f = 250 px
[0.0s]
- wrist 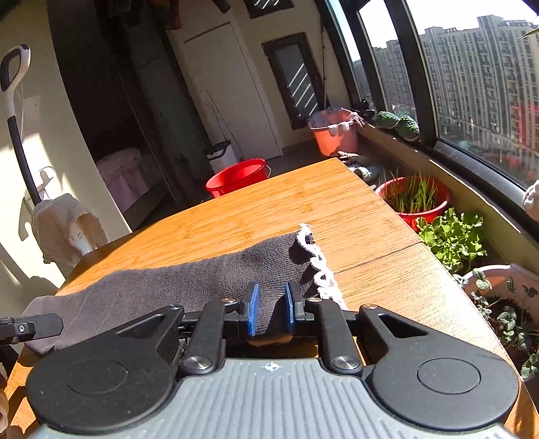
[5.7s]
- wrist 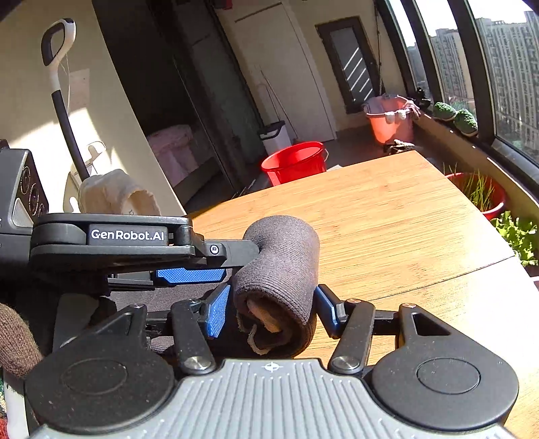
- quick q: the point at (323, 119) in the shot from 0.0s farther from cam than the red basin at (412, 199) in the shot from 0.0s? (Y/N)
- Y
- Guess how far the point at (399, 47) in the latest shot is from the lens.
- 5.1 feet
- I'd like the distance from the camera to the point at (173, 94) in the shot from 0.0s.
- 6.1 feet
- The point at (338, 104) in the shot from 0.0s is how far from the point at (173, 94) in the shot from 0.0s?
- 5.0 feet
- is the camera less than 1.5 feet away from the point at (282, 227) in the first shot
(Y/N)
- Y
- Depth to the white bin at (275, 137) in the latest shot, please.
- 6.2 feet
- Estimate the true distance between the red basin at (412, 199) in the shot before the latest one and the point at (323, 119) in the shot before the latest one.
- 4.4 feet
